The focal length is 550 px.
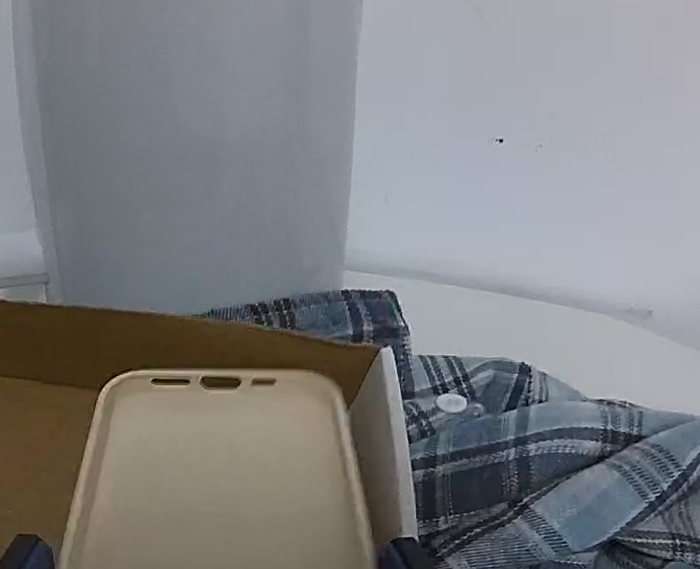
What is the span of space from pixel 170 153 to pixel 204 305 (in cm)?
6.1

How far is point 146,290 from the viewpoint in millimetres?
200

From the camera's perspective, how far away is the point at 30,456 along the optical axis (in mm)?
155

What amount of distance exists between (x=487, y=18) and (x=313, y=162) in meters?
0.15

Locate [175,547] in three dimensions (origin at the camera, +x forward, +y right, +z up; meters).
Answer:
(0.109, -0.038, -0.059)

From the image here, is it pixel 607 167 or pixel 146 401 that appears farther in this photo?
pixel 607 167

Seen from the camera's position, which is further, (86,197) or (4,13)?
(4,13)

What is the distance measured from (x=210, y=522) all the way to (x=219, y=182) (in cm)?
11.8

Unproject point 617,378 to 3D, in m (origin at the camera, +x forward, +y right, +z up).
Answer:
(0.300, 0.163, -0.046)

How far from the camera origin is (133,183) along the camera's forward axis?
0.18 meters

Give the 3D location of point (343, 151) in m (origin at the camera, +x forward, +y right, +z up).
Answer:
(0.221, -0.001, 0.054)

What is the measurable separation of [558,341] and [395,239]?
0.384 ft

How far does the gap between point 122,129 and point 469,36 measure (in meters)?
0.20

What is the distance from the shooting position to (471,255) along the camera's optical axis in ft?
1.14

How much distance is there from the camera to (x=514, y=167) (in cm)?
31.6

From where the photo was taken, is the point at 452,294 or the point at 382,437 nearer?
the point at 382,437

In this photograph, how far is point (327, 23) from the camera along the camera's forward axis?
7.20 inches

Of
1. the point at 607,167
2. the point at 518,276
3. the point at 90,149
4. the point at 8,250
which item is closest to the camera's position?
the point at 90,149

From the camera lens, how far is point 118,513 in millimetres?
113

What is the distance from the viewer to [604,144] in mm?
306

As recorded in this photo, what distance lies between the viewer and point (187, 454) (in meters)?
0.13

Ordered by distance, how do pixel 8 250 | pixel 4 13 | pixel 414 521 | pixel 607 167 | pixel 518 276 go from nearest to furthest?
1. pixel 414 521
2. pixel 8 250
3. pixel 4 13
4. pixel 607 167
5. pixel 518 276

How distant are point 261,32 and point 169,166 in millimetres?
57
